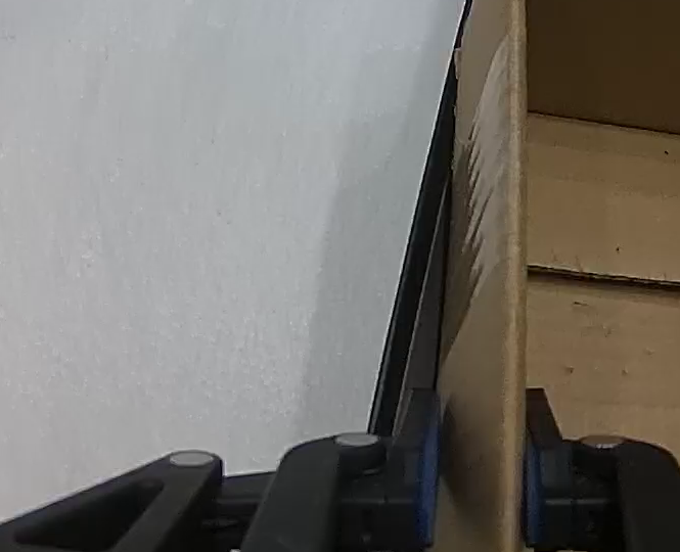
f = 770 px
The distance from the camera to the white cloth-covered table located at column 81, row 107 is 27.0cm.
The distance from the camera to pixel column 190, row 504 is 8.6cm.
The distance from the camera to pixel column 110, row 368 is 21.4cm.
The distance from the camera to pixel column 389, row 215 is 23.8cm.
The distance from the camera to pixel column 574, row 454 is 9.8cm.
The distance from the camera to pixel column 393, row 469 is 10.1cm.
